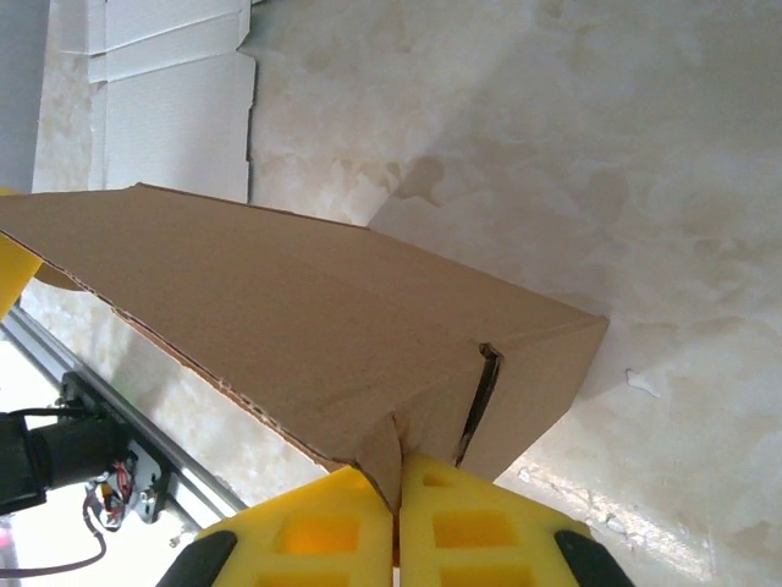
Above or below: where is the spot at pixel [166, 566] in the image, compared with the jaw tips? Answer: below
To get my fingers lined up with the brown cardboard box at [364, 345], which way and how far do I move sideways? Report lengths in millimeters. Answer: 6 millimetres to the left
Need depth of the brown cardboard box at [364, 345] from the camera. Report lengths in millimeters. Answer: 102 millimetres
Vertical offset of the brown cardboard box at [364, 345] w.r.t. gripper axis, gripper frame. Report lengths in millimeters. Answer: 19 millimetres up
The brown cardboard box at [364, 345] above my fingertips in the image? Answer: yes
